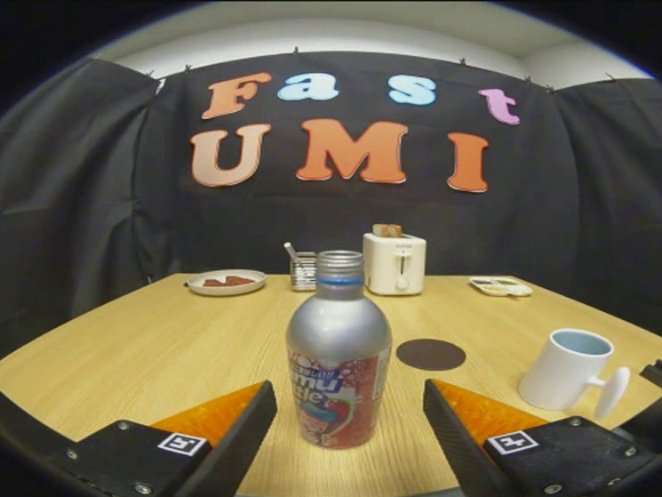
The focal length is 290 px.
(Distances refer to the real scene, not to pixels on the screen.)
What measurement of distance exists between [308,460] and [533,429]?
0.18 metres

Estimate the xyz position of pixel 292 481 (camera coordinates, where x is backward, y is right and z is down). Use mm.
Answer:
(-140, -30, 186)

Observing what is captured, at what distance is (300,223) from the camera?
0.83 metres

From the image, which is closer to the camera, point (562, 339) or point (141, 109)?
point (562, 339)

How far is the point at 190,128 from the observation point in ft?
2.63

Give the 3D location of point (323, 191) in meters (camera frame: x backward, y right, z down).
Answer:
(-0.807, -0.023, -0.185)

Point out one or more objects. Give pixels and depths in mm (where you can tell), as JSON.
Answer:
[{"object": "silver bottle", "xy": [338, 354], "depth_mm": 152}, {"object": "flat tray", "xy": [500, 286]}, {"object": "white toaster", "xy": [395, 262], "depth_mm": 608}, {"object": "wooden table", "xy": [139, 354], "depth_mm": 320}, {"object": "small caddy", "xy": [302, 270], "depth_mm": 651}, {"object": "white cup", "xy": [569, 369]}]

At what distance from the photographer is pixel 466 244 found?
0.80 metres

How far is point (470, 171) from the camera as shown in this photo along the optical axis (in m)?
0.76

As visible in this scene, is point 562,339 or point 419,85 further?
point 419,85

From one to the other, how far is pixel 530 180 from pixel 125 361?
43.00 inches

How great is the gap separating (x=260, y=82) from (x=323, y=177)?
429 millimetres

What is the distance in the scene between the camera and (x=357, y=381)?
15.7cm

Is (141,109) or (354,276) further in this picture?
(141,109)

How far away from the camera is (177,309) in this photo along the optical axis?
0.52 m

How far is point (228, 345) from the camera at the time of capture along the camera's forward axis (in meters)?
0.37

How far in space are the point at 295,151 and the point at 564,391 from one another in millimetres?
837

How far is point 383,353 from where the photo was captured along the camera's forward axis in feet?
0.54
